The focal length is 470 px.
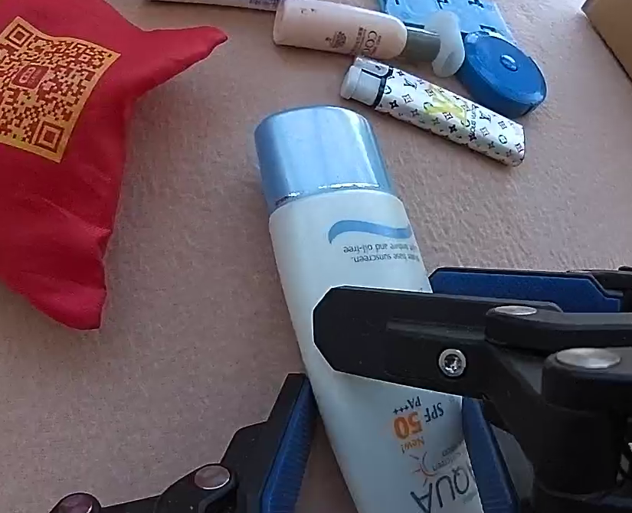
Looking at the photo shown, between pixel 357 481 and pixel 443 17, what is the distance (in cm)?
19.4

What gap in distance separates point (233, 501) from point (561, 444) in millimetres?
59

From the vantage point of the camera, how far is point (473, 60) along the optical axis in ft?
0.639

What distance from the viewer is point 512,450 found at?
82 mm

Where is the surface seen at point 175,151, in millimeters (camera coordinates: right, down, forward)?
(-48, -34, 150)

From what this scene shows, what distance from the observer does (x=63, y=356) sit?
11.7cm

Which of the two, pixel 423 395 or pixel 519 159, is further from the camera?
pixel 519 159

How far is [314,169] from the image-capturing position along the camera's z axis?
124mm

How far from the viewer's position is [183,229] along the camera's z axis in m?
0.141

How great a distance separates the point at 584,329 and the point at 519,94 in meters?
0.171

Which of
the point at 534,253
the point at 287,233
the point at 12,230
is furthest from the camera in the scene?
the point at 534,253

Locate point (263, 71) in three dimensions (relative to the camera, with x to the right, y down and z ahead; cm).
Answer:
(-2.2, -7.1, 17.4)

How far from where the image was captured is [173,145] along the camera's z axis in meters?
0.151

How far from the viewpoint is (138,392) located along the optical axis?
0.120m

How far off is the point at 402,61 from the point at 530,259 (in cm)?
10.3

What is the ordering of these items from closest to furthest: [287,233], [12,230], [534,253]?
1. [12,230]
2. [287,233]
3. [534,253]

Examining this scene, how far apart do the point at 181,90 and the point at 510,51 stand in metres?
0.158

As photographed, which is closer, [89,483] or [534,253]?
[89,483]

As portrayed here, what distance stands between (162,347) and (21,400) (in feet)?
0.151

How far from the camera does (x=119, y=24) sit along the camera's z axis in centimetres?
12.1

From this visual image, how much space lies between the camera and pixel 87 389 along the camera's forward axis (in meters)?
0.116

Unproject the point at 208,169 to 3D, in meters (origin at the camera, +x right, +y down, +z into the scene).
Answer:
(-0.036, -0.028, 0.151)
